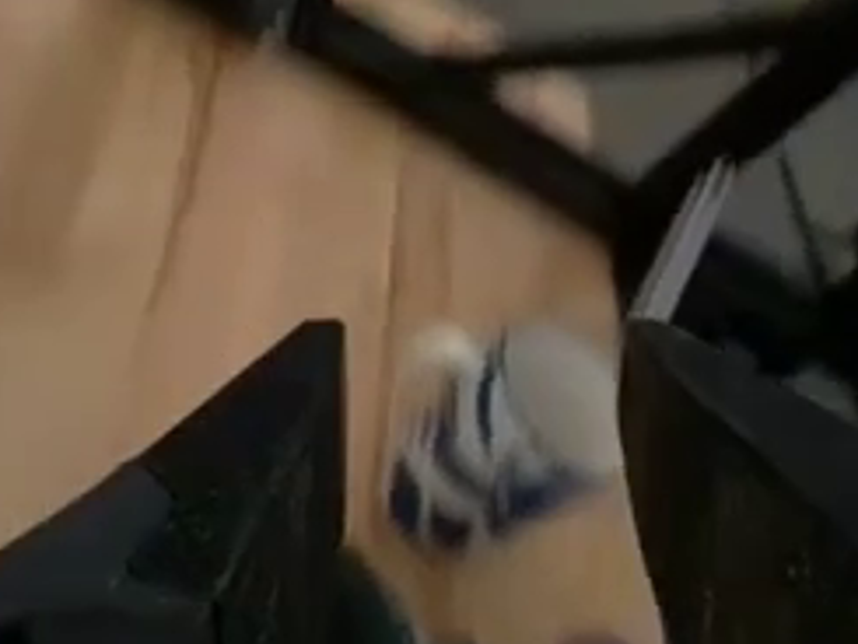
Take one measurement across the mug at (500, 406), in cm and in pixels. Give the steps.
Physical size ≈ 9.3 cm
Edge pixels: (498, 338), (506, 534)
Size in the image = √((506 − 498)² + (534 − 338)²) = 196 px
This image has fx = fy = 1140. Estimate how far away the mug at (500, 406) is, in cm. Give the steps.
Depth = focal length × physical size ÷ size in the image = 1140 × 9.3 ÷ 196 = 54.1 cm
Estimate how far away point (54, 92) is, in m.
0.594
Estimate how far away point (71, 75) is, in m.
0.611
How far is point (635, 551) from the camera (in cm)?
66.0
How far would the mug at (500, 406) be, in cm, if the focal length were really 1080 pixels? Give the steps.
Depth = focal length × physical size ÷ size in the image = 1080 × 9.3 ÷ 196 = 51.2 cm
